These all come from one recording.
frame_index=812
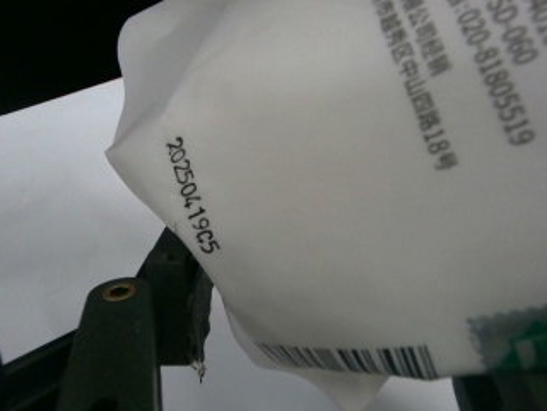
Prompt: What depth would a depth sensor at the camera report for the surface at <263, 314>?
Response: 7.3 cm

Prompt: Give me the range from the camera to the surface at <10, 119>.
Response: 30.7 cm

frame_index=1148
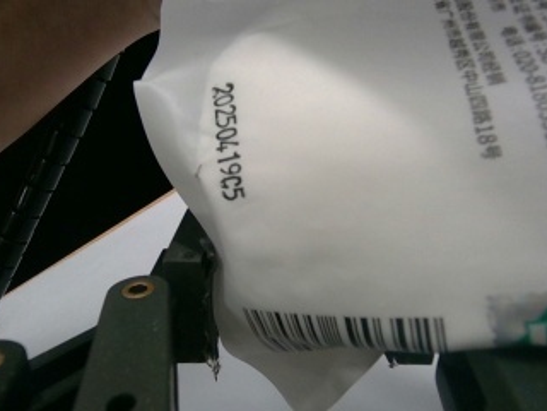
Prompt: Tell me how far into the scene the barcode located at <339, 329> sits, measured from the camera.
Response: 6.4 cm

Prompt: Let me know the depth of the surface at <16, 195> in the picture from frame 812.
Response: 22.7 cm

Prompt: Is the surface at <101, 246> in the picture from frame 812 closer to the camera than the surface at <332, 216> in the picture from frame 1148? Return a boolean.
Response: false

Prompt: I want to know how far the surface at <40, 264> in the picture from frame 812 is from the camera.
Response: 18.4 cm

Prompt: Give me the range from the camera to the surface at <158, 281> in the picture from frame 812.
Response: 7.7 cm

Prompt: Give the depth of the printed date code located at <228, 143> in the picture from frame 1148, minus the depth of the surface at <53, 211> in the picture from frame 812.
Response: -14.9 cm

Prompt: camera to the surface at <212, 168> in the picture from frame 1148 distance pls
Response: 6.6 cm

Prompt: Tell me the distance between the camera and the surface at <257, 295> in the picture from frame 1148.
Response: 6.8 cm

